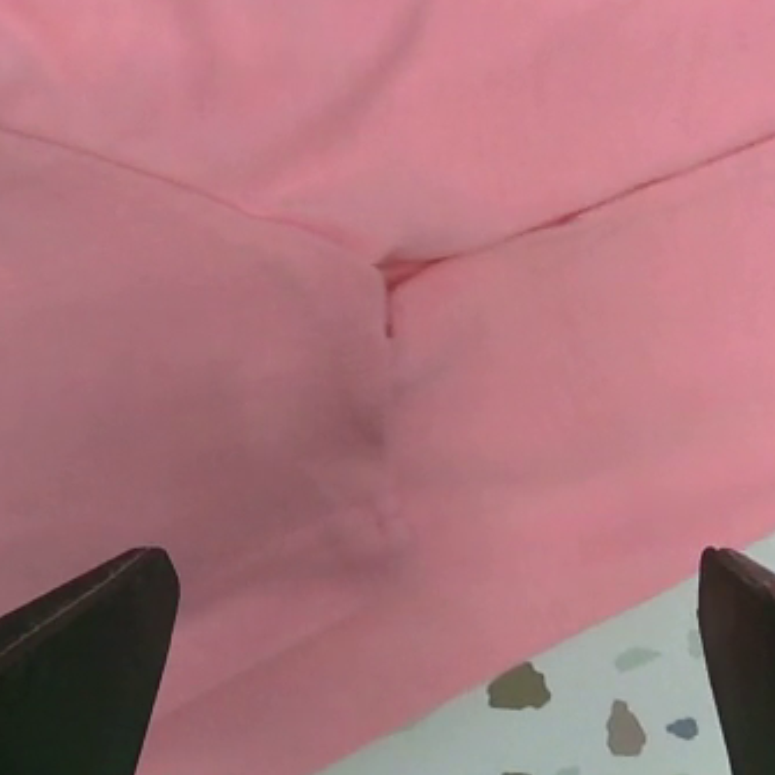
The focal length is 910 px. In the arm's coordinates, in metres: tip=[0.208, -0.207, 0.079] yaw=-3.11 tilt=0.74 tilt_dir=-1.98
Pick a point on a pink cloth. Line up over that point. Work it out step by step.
Pink cloth: at (424, 244)
Going straight down, the gripper lands at: (333, 469)
Offset right in the picture: about 0.023 m
Offset up in the picture: about 0.052 m
Picture right, in the arm's axes = (cos(yaw), sin(yaw)) = (cos(-3.11), sin(-3.11)) = (-1.000, -0.032)
Picture up, in the arm's axes = (-sin(yaw), cos(yaw)) = (0.032, -1.000)
Move = offset right * picture right + offset up * picture up = 0.023 * (-1.000, -0.032) + 0.052 * (0.032, -1.000) = (-0.021, -0.053) m
Goal = tip + move = (0.208, -0.207) + (-0.021, -0.053) = (0.187, -0.260) m
Length of the move = sqrt((-0.021)^2 + (-0.053)^2) = 0.057 m
Lined up already (within 0.02 m)? 0.057 >= 0.02, so no
